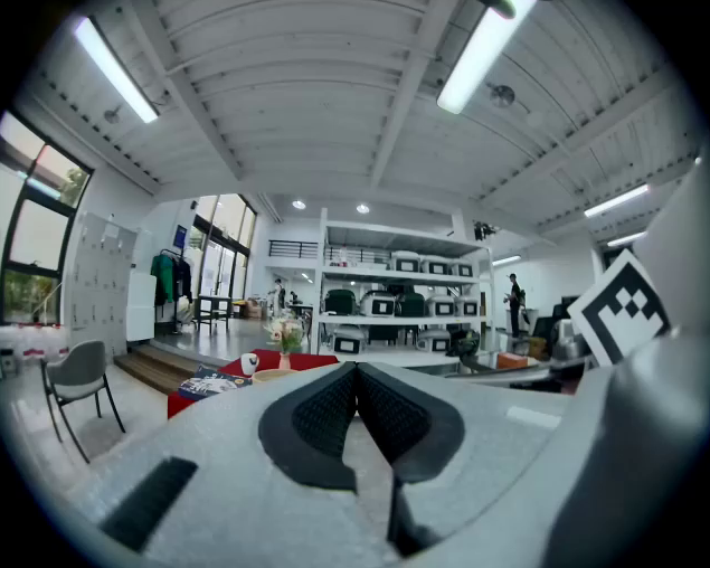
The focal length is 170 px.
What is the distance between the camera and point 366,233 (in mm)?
1640

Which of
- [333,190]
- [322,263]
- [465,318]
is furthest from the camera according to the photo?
[333,190]

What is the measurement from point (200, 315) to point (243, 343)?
178.7 centimetres

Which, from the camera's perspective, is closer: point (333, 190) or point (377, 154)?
point (377, 154)

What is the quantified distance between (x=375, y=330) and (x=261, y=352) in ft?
4.384

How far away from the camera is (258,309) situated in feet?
18.511

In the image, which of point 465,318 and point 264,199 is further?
point 264,199

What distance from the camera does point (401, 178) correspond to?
2.150 m

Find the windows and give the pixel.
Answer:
[29, 249]

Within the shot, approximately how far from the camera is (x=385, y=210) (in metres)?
5.966

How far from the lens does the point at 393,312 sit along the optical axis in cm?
165.3

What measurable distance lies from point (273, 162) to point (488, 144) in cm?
269.5

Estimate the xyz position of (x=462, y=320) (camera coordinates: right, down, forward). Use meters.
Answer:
(1.154, 0.397, 1.626)

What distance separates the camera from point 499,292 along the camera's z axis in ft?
17.151

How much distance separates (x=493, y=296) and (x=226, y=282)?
21.954 feet

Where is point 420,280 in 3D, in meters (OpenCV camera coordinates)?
(0.661, -0.038, 1.629)

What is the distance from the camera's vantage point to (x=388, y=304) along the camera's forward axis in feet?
5.391

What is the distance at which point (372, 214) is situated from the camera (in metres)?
5.977
